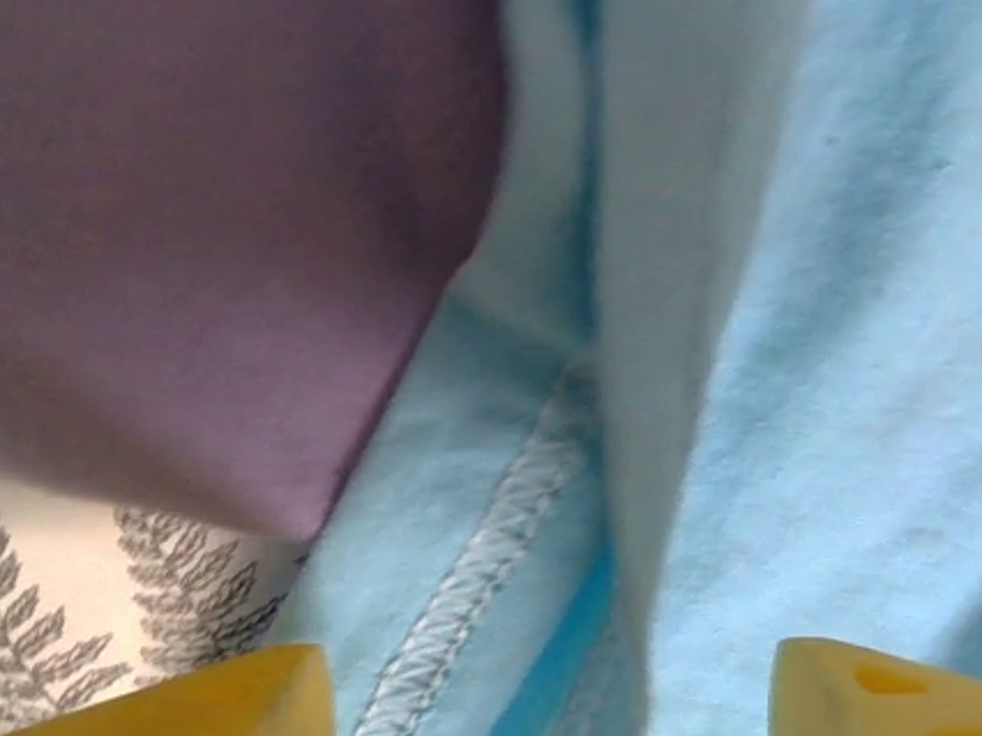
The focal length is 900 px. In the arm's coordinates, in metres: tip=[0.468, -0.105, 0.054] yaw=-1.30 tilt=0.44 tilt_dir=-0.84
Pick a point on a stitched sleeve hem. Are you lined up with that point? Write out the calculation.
Stitched sleeve hem: pixel (482, 580)
Where the gripper would land: (458, 549)
Error right in the picture ≈ 0.003 m
Error up in the picture ≈ -0.005 m
Picture right, in the arm's axes = (cos(yaw), sin(yaw)) = (cos(-1.30), sin(-1.30)) = (0.267, -0.964)
Picture up, in the arm's axes = (-sin(yaw), cos(yaw)) = (0.964, 0.267)
Move = error right × picture right + error up × picture up = 0.003 × (0.267, -0.964) + (-0.005) × (0.964, 0.267) = (-0.004, -0.004) m
Target = tip + move = (0.468, -0.105) + (-0.004, -0.004) = (0.464, -0.109) m
Distance to move = √((-0.004)² + (-0.004)²) = 0.006 m
Lined up (within 0.02 m)? 0.006 < 0.02, so yes
